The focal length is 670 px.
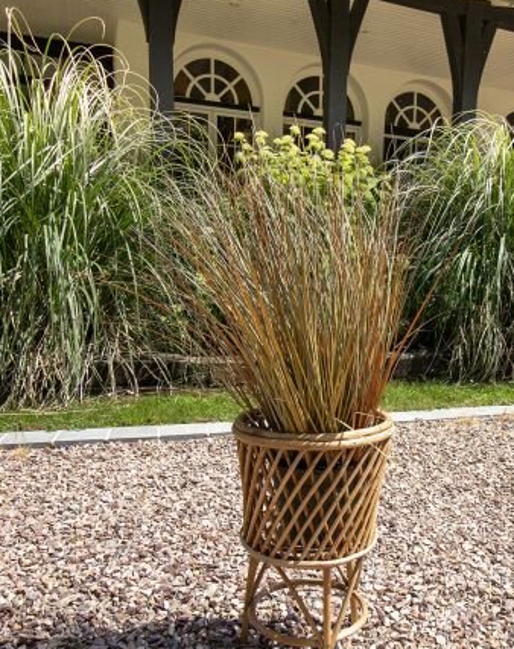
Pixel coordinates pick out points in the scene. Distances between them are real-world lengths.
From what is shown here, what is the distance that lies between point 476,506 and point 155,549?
1.22m

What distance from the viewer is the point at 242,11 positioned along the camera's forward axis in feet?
25.8

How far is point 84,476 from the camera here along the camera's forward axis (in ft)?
9.12

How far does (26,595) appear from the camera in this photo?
1.79 meters

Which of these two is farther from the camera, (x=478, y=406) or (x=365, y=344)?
(x=478, y=406)

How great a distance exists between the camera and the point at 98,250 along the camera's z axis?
4.11 meters

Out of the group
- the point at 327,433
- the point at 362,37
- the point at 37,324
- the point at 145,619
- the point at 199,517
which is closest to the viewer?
the point at 327,433

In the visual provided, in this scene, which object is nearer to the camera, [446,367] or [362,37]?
[446,367]

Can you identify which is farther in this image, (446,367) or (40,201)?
(446,367)

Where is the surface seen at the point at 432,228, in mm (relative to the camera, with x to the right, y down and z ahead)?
(1329, -723, 5026)

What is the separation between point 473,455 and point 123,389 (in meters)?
2.19

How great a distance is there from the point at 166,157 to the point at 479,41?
4260 mm

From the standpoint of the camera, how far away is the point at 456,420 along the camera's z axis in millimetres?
3744

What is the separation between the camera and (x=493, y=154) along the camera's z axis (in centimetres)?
504

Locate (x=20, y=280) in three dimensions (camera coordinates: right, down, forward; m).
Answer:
(-1.30, -0.24, 3.78)

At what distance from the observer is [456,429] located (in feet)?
11.7

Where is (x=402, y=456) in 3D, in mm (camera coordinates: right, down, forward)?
(691, 629, 3112)

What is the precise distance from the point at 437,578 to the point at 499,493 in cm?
88

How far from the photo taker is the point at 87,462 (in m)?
2.97

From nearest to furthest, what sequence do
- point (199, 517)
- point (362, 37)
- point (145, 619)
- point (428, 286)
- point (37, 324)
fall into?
point (145, 619), point (199, 517), point (37, 324), point (428, 286), point (362, 37)

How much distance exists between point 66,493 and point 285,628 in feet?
4.17

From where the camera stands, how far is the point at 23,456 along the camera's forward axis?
302cm

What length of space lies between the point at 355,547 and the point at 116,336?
2.86 m
